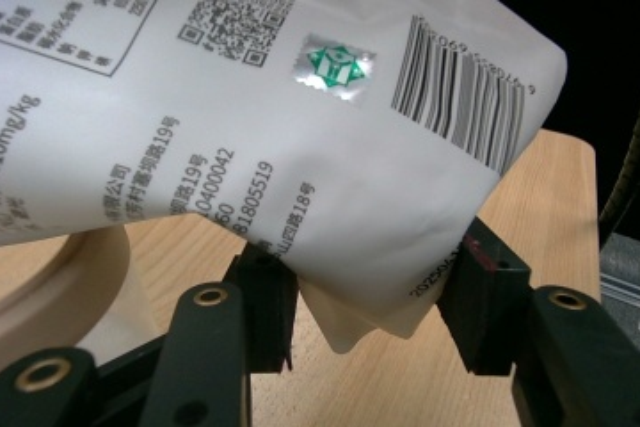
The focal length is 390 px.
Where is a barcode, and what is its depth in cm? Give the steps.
Pixel: (459, 95)
Edge pixels: (403, 61), (519, 131)
Apparent span = sqrt((519 - 403)^2 + (131 - 61)^2) = 135 px
Physical span ≈ 2.8 cm
Distance from the camera = focal length * physical span / apparent span = 390 * 2.8 / 135 = 8.1 cm
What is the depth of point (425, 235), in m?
0.08
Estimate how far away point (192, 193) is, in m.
0.07
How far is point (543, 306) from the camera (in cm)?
6.9
